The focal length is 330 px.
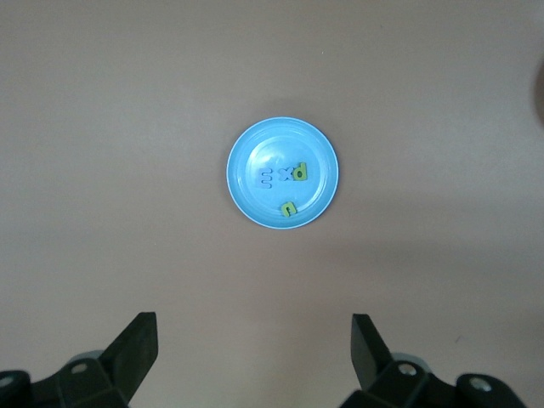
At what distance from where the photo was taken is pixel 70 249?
649 millimetres

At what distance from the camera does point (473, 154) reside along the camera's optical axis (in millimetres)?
593

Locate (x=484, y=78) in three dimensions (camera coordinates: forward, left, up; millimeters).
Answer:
(575, -369, 227)

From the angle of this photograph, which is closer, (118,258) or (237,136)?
(237,136)

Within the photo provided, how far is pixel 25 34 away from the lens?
0.596 metres

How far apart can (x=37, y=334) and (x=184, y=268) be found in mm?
348

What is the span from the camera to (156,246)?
641mm

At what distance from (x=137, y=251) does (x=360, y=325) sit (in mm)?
592

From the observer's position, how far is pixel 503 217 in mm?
606

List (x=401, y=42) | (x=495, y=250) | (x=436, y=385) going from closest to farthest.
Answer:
(x=436, y=385) → (x=401, y=42) → (x=495, y=250)

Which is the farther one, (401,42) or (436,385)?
(401,42)

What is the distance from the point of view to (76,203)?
2.085 feet

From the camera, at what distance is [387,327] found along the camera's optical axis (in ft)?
2.110

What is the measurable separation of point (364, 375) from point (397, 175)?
526 millimetres

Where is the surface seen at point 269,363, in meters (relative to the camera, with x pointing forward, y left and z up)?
(0.664, 0.011, -0.315)

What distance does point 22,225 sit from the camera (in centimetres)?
64.6

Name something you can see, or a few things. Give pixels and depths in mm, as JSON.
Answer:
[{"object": "blue plate", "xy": [247, 153], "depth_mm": 597}]

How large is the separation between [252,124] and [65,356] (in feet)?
2.011
